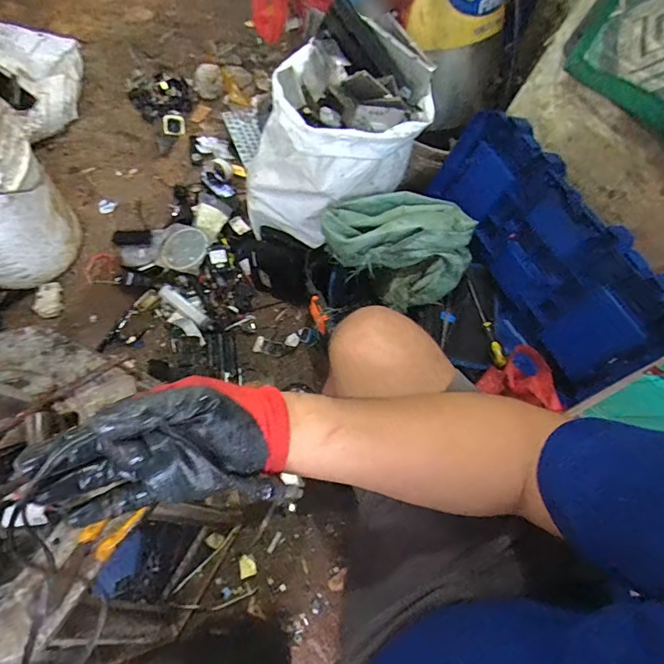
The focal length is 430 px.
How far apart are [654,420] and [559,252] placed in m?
0.394

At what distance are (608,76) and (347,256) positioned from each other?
0.439 meters

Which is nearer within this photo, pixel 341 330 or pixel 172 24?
pixel 341 330

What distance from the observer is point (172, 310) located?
3.285ft

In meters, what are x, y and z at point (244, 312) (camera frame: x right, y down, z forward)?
(-0.203, -0.046, 1.004)

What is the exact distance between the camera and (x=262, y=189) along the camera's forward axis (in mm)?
827

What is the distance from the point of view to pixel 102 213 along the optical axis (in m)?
1.085

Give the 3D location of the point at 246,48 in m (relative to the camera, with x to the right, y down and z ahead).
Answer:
(-0.285, -0.944, 1.437)

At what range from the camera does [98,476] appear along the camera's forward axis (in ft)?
1.056

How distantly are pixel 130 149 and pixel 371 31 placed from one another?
0.821 m

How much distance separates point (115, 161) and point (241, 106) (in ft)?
1.323

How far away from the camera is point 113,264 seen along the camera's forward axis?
105.4 cm

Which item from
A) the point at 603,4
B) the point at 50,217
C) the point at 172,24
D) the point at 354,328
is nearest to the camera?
the point at 354,328

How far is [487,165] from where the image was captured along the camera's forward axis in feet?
2.455

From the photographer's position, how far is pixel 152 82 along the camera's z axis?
126.4 centimetres

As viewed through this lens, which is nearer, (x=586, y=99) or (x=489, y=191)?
(x=586, y=99)

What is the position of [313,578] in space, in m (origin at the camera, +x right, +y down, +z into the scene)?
(-0.034, 0.454, 0.794)

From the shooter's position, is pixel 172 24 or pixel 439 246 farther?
pixel 172 24

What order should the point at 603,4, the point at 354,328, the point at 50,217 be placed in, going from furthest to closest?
the point at 50,217 → the point at 603,4 → the point at 354,328

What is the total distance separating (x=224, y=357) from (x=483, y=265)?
0.574m

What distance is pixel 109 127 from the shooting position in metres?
1.237

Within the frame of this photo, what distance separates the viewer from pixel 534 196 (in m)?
0.678

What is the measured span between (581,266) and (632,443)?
39.8 centimetres
